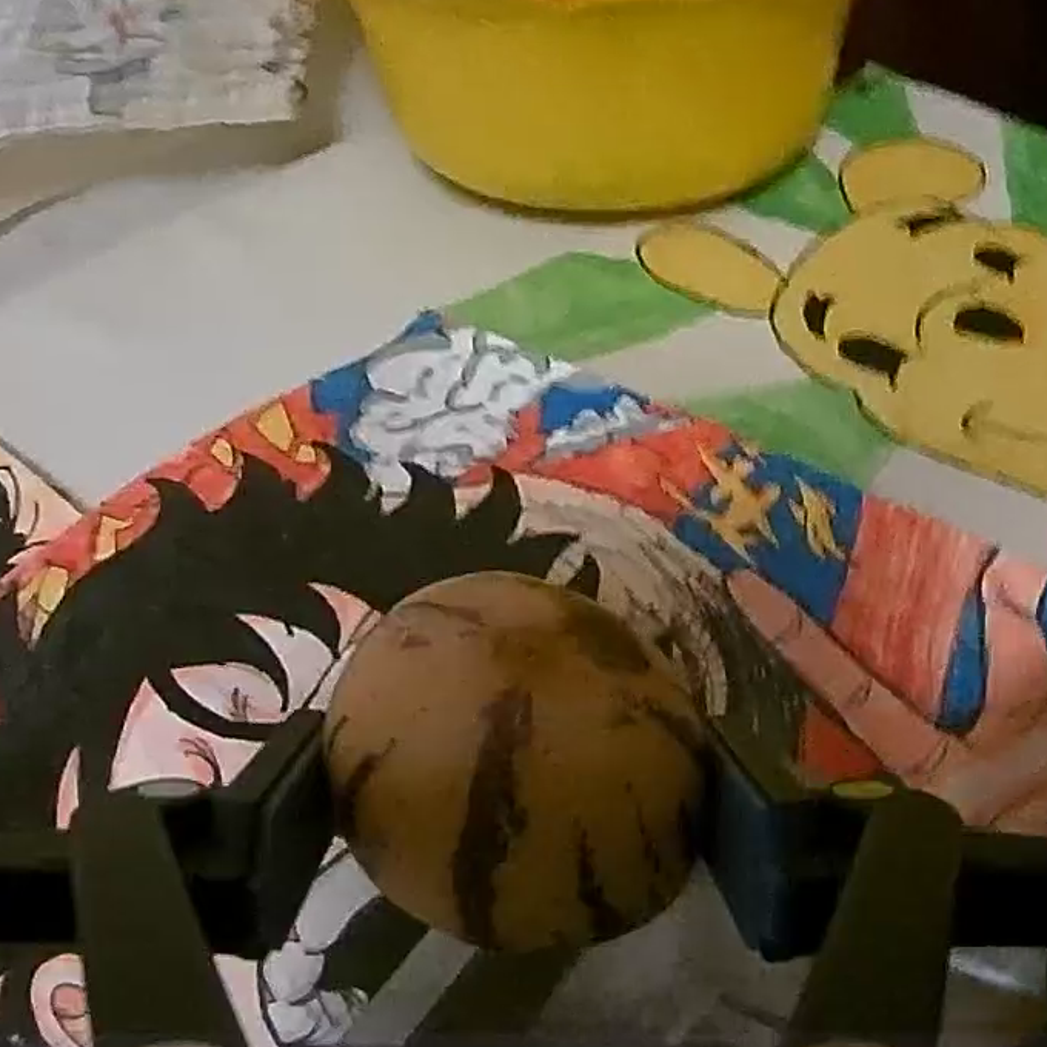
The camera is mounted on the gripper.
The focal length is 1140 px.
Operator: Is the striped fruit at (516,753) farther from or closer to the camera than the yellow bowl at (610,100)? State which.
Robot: closer
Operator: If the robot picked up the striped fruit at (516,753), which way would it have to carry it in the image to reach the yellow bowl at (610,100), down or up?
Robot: up
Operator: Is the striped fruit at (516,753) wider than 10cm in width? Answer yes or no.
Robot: No
